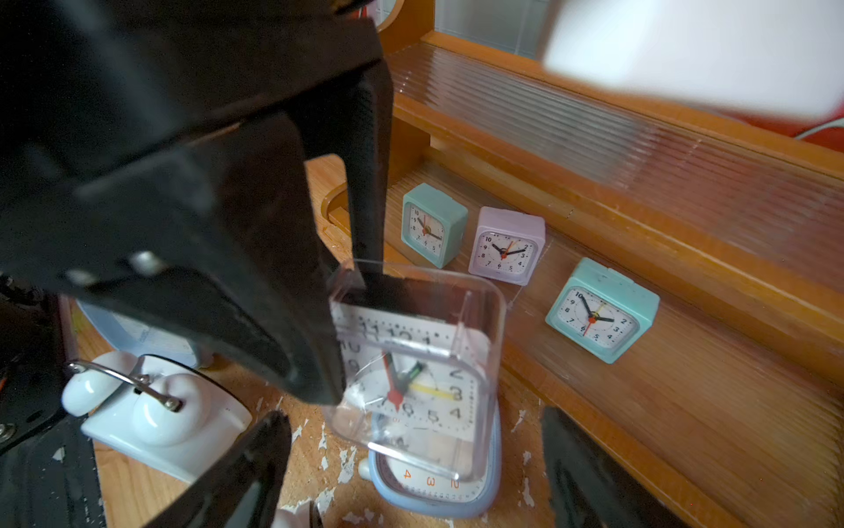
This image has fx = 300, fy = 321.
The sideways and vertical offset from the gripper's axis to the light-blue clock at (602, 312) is 5.8 in to the right and 2.0 in down.
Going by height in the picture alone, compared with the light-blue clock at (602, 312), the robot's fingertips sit lower.
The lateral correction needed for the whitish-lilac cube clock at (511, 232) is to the right.
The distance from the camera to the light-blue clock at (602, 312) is 9.1 in.
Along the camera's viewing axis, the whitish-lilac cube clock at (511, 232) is 10.4 in out.
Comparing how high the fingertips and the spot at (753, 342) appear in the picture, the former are lower.
